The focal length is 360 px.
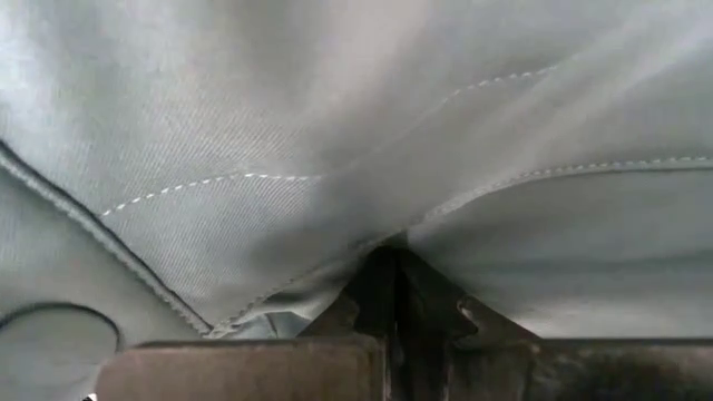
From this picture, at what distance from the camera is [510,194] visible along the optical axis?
91 mm

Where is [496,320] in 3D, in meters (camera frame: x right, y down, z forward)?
(0.024, 0.020, 0.063)

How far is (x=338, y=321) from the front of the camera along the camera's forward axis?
6.4cm

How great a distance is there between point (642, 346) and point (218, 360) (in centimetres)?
4.1

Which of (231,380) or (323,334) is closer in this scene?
(231,380)

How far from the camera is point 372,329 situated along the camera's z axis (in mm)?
61

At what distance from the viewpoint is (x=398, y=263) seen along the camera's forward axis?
0.09 metres

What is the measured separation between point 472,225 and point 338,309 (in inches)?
1.82

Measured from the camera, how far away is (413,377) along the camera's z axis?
82 millimetres

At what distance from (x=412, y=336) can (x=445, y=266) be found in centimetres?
2.7

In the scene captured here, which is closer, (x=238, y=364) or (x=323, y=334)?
(x=238, y=364)

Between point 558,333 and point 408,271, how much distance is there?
6.2 centimetres

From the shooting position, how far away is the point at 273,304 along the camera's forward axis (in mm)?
102

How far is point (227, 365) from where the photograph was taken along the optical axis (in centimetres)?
3.5

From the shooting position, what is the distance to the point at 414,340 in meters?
0.08

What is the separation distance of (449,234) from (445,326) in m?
0.04

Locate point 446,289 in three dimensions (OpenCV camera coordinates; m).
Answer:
(0.019, 0.018, 0.077)

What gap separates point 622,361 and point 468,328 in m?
0.03

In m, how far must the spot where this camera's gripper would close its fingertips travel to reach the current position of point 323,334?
0.05

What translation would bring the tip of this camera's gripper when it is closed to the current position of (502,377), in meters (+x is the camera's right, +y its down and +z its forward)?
(0.006, 0.001, -0.068)

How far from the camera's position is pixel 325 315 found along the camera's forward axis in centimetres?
6.6

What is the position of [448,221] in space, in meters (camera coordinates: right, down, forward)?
(0.023, 0.004, 0.095)
